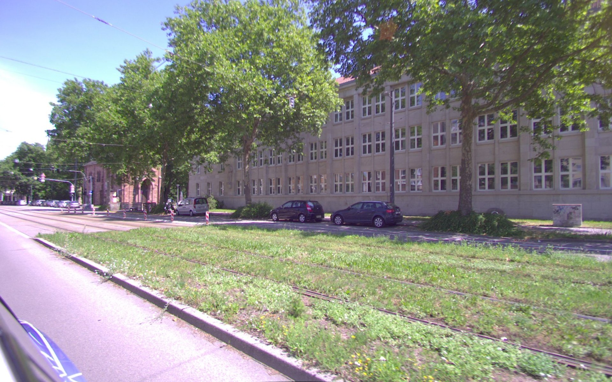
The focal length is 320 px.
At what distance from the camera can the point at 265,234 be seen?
1073cm

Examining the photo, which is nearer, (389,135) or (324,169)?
(389,135)

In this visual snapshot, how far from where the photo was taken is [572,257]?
6.60 metres

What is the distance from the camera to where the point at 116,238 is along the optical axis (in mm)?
9313

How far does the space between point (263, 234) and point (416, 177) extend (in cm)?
1939

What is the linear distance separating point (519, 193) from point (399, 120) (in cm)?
1062

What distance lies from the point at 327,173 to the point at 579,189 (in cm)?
1936

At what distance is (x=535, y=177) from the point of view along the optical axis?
2113 centimetres

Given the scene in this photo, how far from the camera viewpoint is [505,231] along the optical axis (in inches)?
516

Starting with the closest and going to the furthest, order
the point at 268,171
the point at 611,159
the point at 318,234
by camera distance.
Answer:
the point at 318,234 → the point at 611,159 → the point at 268,171

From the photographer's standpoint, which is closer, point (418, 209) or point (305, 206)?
point (305, 206)

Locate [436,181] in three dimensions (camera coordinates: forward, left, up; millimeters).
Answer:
(26185, -11170, 690)

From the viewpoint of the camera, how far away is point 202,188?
4867 centimetres

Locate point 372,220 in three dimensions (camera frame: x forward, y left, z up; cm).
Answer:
(1719, -385, -159)

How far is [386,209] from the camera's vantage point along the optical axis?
657 inches

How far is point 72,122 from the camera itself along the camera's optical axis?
46.1 meters

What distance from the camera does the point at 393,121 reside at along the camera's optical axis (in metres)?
27.9

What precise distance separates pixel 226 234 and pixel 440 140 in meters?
20.8

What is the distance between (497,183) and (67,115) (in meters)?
53.8

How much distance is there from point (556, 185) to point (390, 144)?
39.0ft

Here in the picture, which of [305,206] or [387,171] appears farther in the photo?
[387,171]

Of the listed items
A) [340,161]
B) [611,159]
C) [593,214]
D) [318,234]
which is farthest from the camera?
[340,161]

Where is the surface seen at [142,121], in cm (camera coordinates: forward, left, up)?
(3245, 1623, 679)
